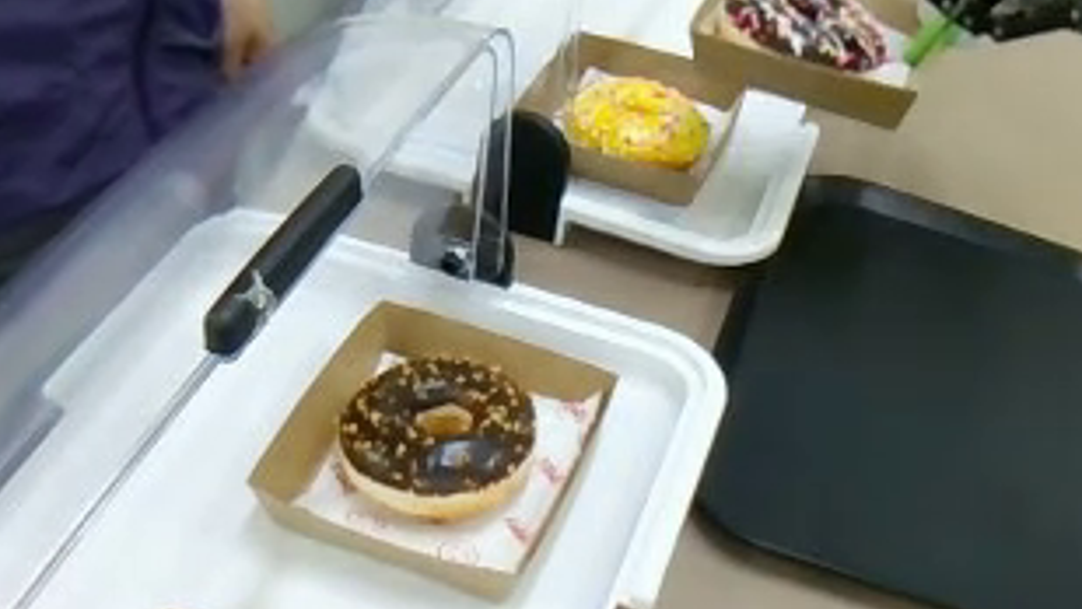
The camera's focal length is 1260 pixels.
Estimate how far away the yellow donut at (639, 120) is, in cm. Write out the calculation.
Actual span ~ 9.3 cm
Edge pixels: (568, 106), (709, 134)
Span in pixels = sqrt((709 - 568)**2 + (134 - 106)**2) = 144 px
Depth = focal length * actual span / span in pixels = 1260 * 9.3 / 144 = 81.4 cm
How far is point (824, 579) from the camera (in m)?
0.596
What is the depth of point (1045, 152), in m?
0.929
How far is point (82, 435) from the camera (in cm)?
35.3
